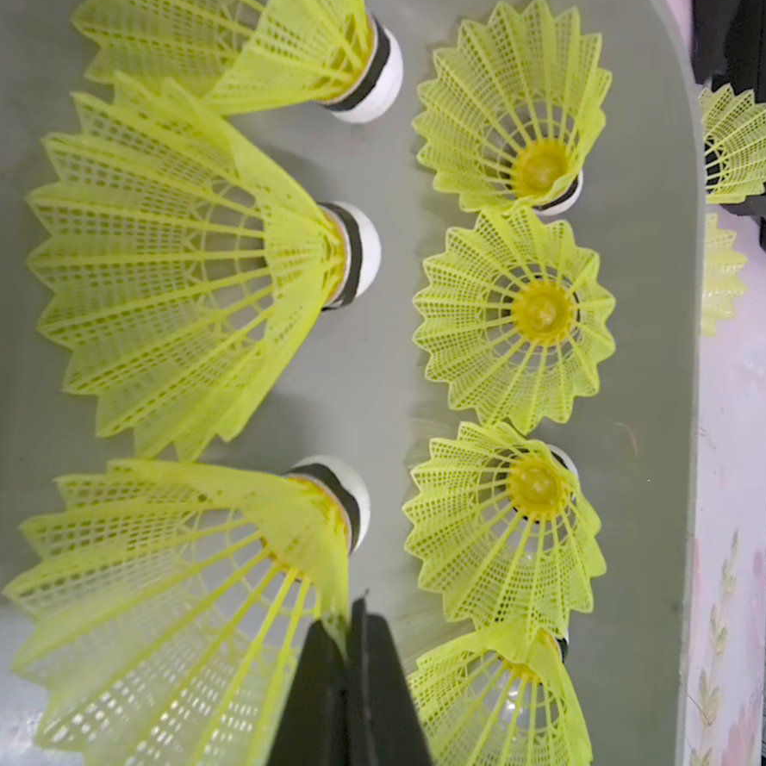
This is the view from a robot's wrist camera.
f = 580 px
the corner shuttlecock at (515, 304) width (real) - 0.059 m.
